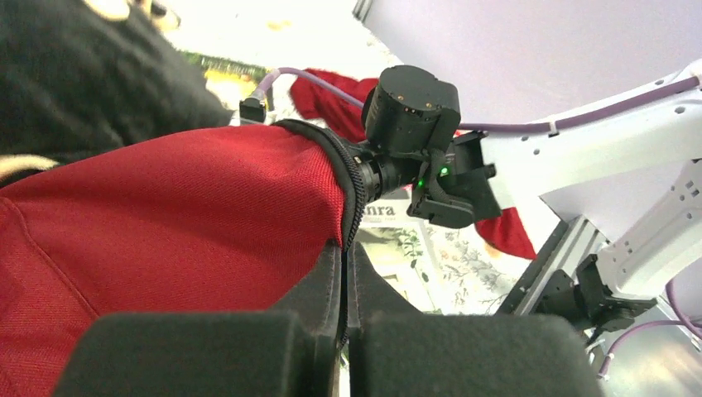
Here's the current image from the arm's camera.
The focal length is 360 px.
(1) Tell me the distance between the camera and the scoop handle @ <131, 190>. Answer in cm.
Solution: Not in this picture
